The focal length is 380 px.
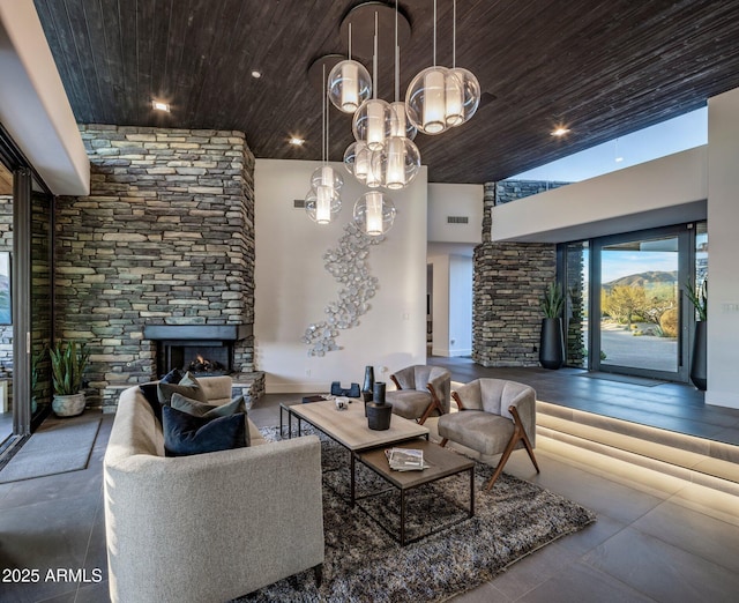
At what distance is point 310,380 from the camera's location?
19.9ft

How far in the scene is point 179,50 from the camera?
3443mm

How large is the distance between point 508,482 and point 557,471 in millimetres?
561

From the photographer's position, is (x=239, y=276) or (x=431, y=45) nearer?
(x=431, y=45)

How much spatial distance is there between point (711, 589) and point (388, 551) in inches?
63.8

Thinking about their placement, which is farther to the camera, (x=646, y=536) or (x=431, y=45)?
(x=431, y=45)

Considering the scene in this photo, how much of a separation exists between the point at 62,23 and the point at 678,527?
19.2ft

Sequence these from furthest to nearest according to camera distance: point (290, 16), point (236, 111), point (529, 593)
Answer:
point (236, 111)
point (290, 16)
point (529, 593)

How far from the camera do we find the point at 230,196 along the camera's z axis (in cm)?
524

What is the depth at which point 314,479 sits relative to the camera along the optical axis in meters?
1.84

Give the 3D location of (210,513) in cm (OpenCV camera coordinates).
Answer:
(-66, 88, 159)

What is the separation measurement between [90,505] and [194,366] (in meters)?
2.73

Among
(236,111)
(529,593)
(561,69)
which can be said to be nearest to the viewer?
(529,593)

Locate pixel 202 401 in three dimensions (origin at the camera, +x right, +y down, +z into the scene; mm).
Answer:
(-1366, 818, 3109)

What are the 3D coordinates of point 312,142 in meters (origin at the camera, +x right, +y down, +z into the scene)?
(-0.82, -2.27, 5.43)

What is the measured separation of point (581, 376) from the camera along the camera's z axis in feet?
20.4

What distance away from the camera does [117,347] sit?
505cm

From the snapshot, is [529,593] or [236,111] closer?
[529,593]

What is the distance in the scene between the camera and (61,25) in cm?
313

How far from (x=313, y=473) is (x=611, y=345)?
6394 mm

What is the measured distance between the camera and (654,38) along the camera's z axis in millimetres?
3236

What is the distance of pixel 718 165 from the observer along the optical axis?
423 centimetres

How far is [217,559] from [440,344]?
7930 mm
